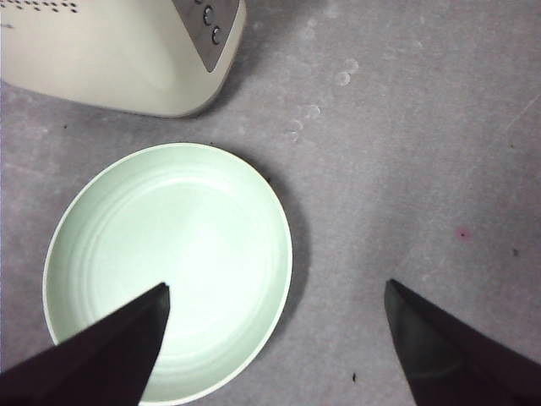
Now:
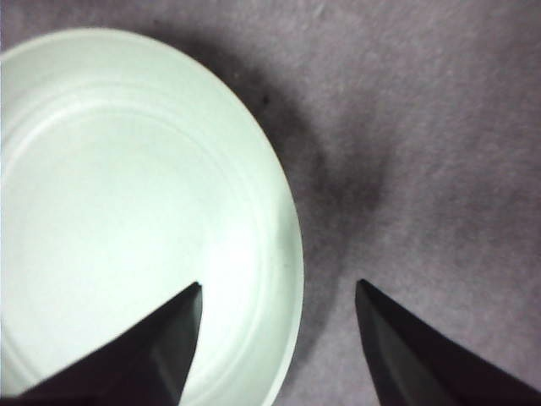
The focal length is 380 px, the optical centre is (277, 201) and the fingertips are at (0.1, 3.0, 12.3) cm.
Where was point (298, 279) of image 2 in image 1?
[289, 263]
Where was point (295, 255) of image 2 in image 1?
[288, 247]
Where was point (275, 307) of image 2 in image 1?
[275, 280]
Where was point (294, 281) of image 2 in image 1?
[286, 264]
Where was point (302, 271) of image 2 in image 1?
[291, 255]
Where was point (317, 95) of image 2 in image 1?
[295, 177]
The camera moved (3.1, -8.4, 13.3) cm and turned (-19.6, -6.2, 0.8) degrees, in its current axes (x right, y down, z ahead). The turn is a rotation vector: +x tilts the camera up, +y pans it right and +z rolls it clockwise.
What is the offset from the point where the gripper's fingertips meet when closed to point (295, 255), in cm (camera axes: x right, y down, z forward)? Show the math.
In image 1: (288, 247)
Lens distortion: small
Corrected for the turn = (288, 247) rotated by (19.6, 6.2, -0.8) degrees = (330, 115)
Disparity in y = 115 - 255 = -140 px
Pixels from centre = 115 - 201 = -86 px
Depth = (focal length * move down - pixels from centre * move ahead) / disparity = (380 * (-8.4) - (-86) * 13.3) / (-140) = (-3192 - (-1143.8)) / (-140) = -2048.2 / (-140) = 14.6 cm
Right of the camera = (x - centre x) * depth / focal length = (295 - 277) * 14.6 / 380 = 0.7 cm
Down from the camera = (y - centre y) * depth / focal length = (255 - 201) * 14.6 / 380 = 2.1 cm
Offset = (right, down, depth) - fingertips = (0.7, 2.1, 14.6) - (0.1, 3.0, 12.3) = (0.6, -0.9, 2.3) cm
Would closing now pinch that exact spot? no
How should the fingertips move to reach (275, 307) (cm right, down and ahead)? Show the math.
In image 1: (275, 280)
Lens distortion: small
Corrected for the turn = (275, 280) rotated by (19.6, 6.2, -0.8) degrees = (317, 148)
Disparity in y = 148 - 307 = -159 px
Pixels from centre = 148 - 201 = -53 px
Depth = (focal length * move down - pixels from centre * move ahead) / disparity = (380 * (-8.4) - (-53) * 13.3) / (-159) = (-3192 - (-704.9)) / (-159) = -2487.1 / (-159) = 15.6 cm
Right of the camera = (x - centre x) * depth / focal length = (275 - 277) * 15.6 / 380 = -0.1 cm
Down from the camera = (y - centre y) * depth / focal length = (307 - 201) * 15.6 / 380 = 4.4 cm
Offset = (right, down, depth) - fingertips = (-0.1, 4.4, 15.6) - (0.1, 3.0, 12.3) = (-0.2, 1.4, 3.3) cm
Would closing now pinch that exact spot? no
